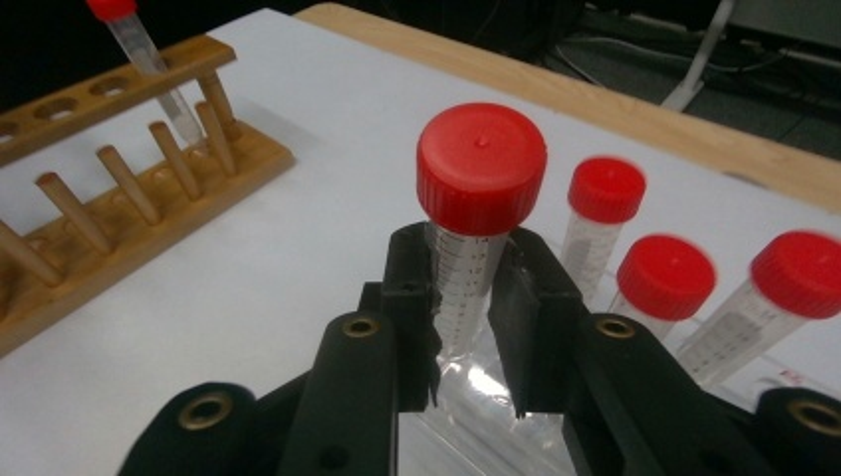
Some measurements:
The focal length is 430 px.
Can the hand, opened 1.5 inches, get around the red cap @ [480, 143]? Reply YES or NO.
YES.
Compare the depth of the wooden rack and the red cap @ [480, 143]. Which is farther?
The wooden rack.
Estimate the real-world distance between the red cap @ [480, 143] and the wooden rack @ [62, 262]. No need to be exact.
~12 inches.
